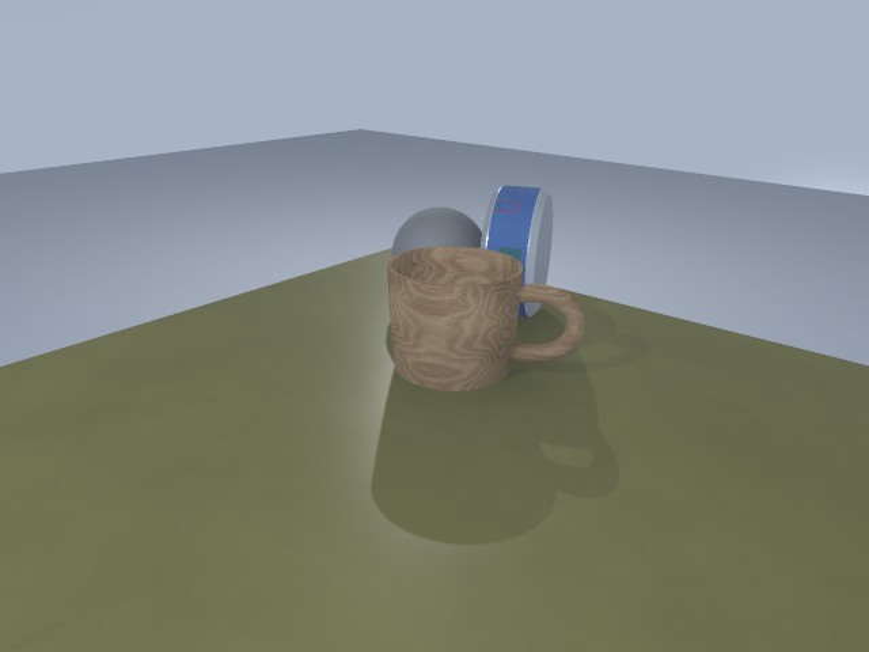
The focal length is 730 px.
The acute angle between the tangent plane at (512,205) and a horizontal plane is 32°.
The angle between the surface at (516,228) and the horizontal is 55°.
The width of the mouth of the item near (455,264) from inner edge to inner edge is 0.069 m.
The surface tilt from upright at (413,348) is 5°.
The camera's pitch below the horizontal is 22°.
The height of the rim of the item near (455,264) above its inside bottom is 0.052 m.
